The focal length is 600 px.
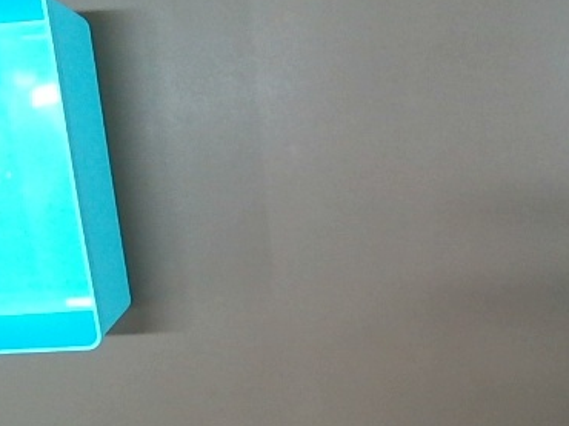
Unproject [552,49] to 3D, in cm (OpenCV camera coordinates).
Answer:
(26.6, -16.3, 57.7)

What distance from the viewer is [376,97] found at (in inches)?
23.91

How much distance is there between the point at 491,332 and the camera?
0.622 meters

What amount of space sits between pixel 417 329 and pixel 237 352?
0.201 m

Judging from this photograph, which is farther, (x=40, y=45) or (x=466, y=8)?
(x=40, y=45)

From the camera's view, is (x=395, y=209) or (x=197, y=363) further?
(x=197, y=363)

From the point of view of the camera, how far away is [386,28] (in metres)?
0.597

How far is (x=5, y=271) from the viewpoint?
0.686m

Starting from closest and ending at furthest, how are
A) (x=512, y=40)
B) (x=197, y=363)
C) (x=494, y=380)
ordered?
1. (x=512, y=40)
2. (x=494, y=380)
3. (x=197, y=363)

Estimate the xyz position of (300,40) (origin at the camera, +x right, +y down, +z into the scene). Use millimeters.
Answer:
(18, -169, 610)

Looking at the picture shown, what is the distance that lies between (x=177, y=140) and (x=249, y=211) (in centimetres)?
10.2

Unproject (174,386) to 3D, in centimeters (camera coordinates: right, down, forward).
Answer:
(-12.3, 19.7, 67.9)

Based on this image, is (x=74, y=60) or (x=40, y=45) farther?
(x=40, y=45)

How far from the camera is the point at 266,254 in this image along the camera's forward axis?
644mm

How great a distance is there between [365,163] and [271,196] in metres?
0.103

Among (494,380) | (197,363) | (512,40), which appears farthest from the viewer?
(197,363)

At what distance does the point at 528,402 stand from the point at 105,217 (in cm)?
49.5

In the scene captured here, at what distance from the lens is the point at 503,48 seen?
1.916 ft

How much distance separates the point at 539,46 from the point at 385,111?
16.5cm

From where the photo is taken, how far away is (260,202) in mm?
638

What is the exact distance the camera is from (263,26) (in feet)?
2.013

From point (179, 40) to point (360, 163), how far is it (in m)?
0.217

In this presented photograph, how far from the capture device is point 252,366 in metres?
0.664
